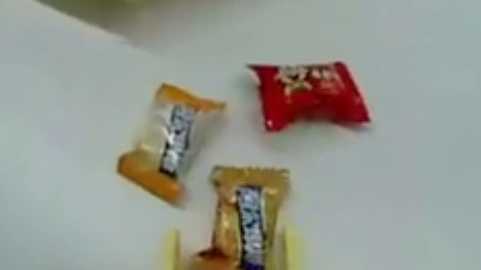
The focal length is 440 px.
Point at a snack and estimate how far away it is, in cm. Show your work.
Position in the image: (179, 116)
Edges: (145, 187), (190, 95)
Span in the image = sqrt((190 - 145)^2 + (187 - 95)^2) = 102 px
True span ≈ 3.8 cm
Depth = focal length * true span / span in the image = 440 * 3.8 / 102 = 16.4 cm
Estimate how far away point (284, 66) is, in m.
0.163
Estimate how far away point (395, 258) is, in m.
0.140
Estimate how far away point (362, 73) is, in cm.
17.8
